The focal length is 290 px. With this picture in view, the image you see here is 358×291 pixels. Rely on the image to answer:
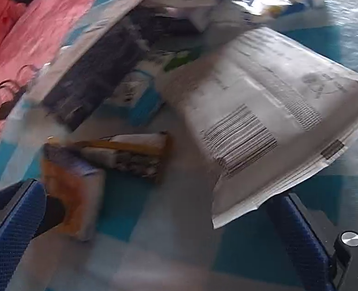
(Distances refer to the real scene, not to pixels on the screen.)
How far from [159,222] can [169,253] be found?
0.069ft

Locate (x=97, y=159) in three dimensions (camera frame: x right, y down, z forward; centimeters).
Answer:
(-5.6, 1.1, 19.3)

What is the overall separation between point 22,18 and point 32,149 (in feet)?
5.094

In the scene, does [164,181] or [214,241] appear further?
[164,181]

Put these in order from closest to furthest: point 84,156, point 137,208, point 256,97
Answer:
point 256,97 < point 137,208 < point 84,156

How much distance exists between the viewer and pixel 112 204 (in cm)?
19.2

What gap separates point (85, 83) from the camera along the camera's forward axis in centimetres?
18.6

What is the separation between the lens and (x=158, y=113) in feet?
0.701

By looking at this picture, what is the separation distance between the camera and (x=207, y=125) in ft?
0.463

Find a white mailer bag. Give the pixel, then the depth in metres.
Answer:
(271, 116), 0.123 metres

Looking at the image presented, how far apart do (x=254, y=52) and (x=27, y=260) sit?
233mm

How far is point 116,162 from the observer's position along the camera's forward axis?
18.5 cm

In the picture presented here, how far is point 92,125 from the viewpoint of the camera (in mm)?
253

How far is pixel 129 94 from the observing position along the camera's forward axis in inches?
8.09

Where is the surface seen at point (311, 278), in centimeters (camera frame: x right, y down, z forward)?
(4.0, 4.1, 7.4)

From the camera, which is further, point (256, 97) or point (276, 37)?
point (276, 37)

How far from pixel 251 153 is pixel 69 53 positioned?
5.99 inches

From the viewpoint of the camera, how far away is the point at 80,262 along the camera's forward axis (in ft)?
0.581
